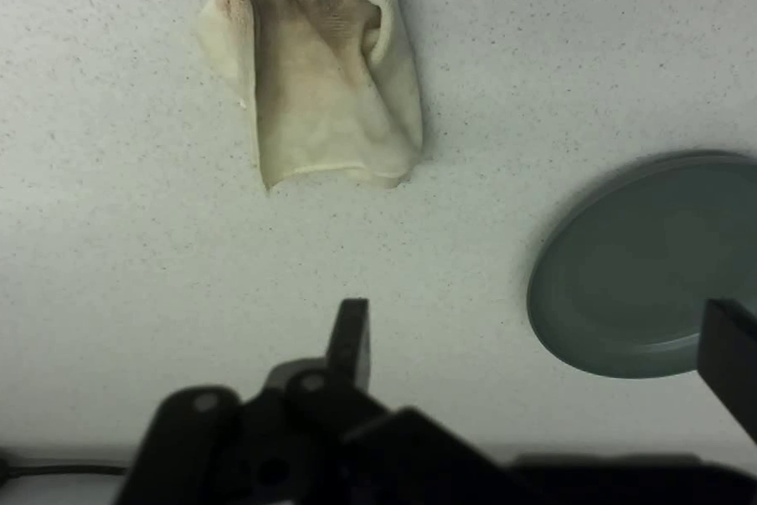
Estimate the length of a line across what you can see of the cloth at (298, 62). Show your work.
True span ~ 14.0 cm
Edge pixels: (211, 64), (413, 61)
Span in the image = sqrt((413 - 211)**2 + (64 - 61)**2) = 202 px
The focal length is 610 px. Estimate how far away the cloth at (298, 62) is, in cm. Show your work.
Distance from the camera = focal length * true span / span in the image = 610 * 14.0 / 202 = 42.3 cm
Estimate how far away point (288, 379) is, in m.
0.116
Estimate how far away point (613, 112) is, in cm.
45.9
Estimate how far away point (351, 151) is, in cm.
44.9
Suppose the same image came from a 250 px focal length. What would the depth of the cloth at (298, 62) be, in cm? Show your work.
Distance from the camera = focal length * true span / span in the image = 250 * 14.0 / 202 = 17.3 cm
